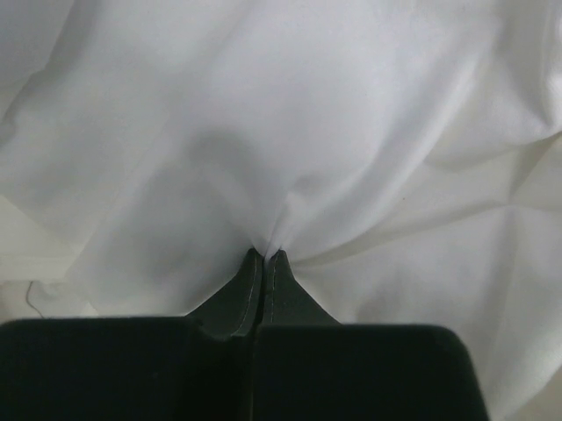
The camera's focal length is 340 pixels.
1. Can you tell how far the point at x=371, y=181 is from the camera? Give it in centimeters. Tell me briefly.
The point at x=371, y=181 has a depth from the camera of 13.5 cm.
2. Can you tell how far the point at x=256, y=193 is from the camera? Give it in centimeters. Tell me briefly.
The point at x=256, y=193 has a depth from the camera of 13.4 cm.
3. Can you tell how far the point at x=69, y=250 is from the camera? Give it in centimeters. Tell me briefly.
The point at x=69, y=250 has a depth from the camera of 14.7 cm.
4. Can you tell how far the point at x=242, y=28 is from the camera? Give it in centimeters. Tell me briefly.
The point at x=242, y=28 has a depth from the camera of 11.6 cm.
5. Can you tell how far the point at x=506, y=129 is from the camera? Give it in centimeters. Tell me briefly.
The point at x=506, y=129 has a depth from the camera of 13.0 cm.
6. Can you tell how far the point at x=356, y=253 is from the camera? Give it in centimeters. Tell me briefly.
The point at x=356, y=253 has a depth from the camera of 14.9 cm.
